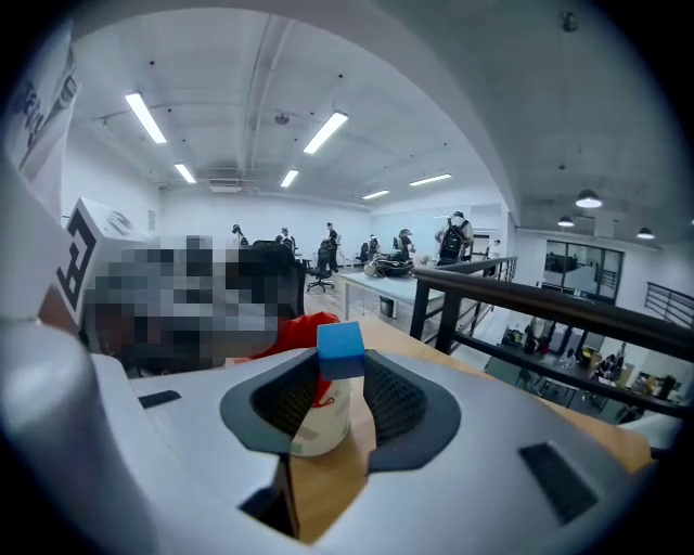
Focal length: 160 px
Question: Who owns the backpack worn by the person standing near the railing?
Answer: Can't tell from the photo.

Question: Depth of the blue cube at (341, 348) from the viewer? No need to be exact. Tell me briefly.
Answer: Somewhere near 0.1 m.

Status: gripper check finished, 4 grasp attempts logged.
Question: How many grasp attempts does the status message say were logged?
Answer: 4 grasp attempts

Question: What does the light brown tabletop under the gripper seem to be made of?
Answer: Wood, or something wood-like.

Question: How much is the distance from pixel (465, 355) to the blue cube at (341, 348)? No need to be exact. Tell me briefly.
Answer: Around 2.0 m, point to point.

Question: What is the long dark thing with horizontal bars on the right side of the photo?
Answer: It is a railing.

